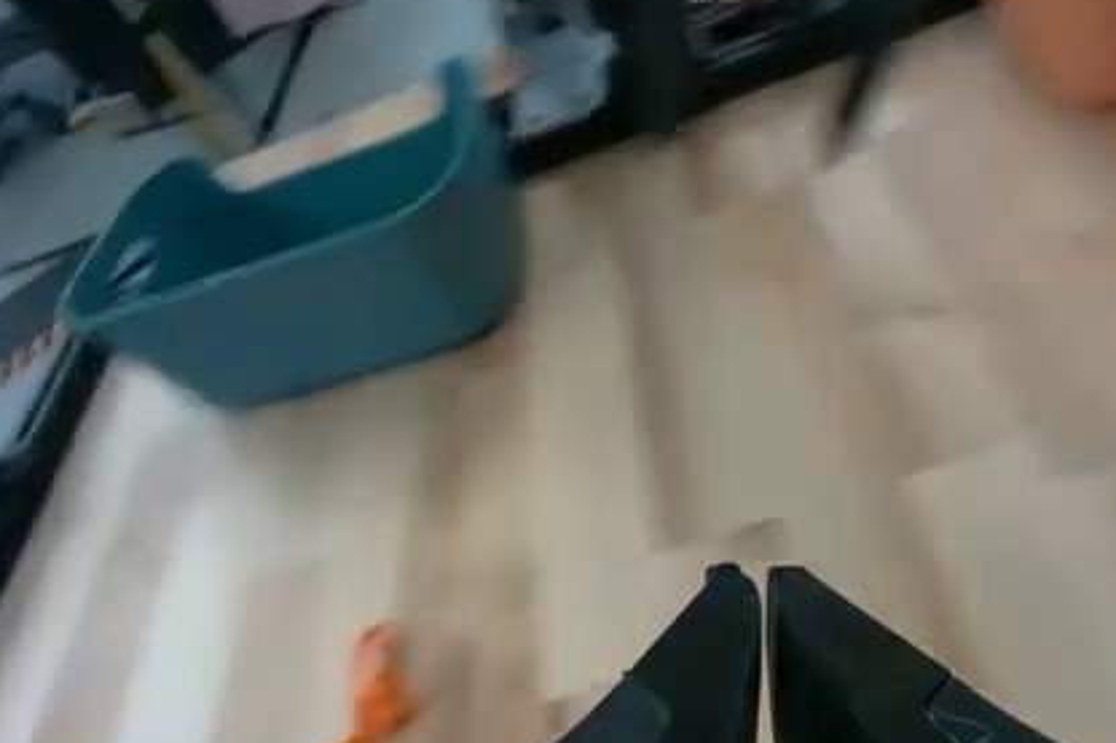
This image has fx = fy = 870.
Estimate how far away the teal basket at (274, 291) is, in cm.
38.2
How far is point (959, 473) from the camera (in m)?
0.286
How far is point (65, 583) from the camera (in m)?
0.393
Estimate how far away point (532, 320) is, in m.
0.409
